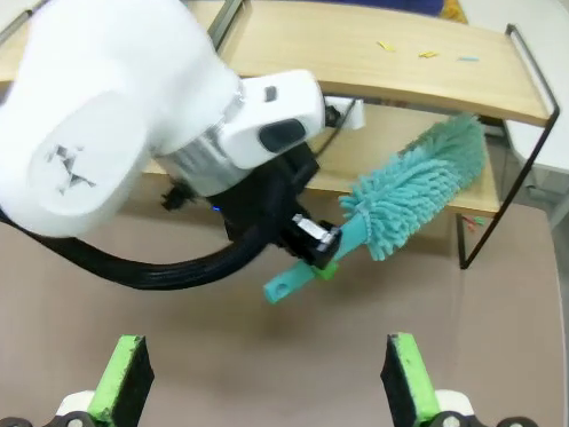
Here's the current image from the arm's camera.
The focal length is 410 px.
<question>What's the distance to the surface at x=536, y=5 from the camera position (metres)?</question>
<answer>roughly 1.314 m</answer>
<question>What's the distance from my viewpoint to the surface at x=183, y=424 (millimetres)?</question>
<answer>roughly 532 mm</answer>
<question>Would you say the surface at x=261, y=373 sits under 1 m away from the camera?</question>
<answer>yes</answer>
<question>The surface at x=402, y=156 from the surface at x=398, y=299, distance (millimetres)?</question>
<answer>roughly 255 mm</answer>
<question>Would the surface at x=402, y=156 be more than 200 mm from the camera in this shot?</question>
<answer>yes</answer>
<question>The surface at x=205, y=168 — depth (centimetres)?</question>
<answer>roughly 27.8 cm</answer>
